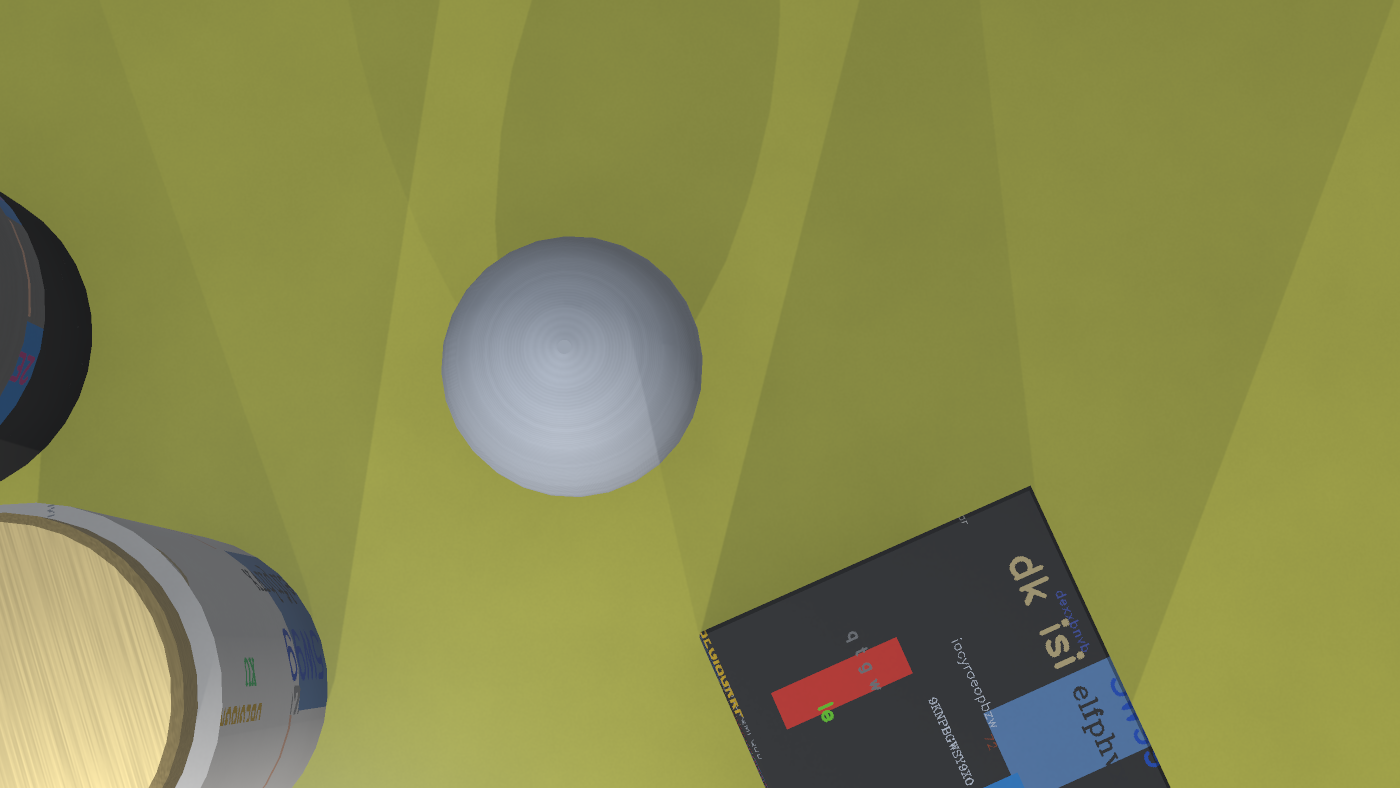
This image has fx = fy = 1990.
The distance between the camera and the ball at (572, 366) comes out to 47.8cm.
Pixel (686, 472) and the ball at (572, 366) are 7.4cm apart.
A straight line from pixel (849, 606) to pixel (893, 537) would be 16.6cm long.
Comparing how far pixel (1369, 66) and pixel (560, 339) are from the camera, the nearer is pixel (560, 339).
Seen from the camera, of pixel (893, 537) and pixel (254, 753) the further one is pixel (893, 537).
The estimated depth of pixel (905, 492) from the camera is 54.0cm.
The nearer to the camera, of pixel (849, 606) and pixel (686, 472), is pixel (849, 606).
